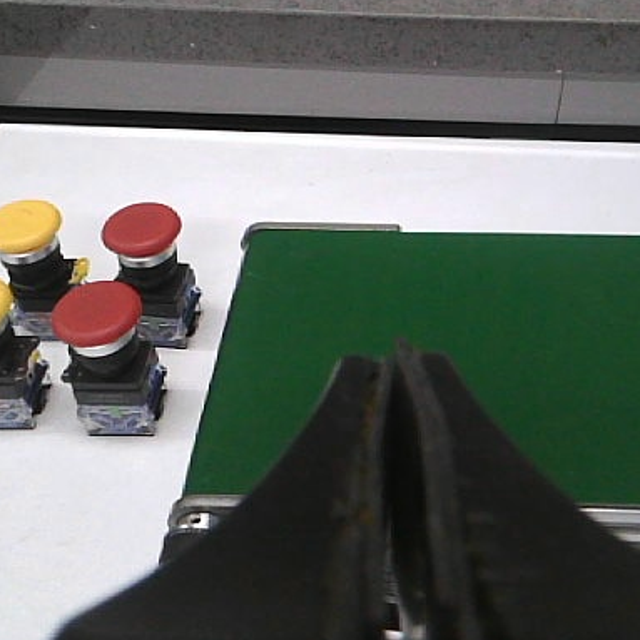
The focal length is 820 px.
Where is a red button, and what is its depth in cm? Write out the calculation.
Pixel: (142, 231)
Edge pixels: (102, 229), (179, 229)
Span in pixels = 179 - 102 = 77 px
Physical span ≈ 3.7 cm
Depth = focal length · physical span / span in pixels = 820 · 3.7 / 77 = 39.4 cm
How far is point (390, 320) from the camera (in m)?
0.368
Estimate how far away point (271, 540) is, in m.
0.068
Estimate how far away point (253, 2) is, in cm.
55.1
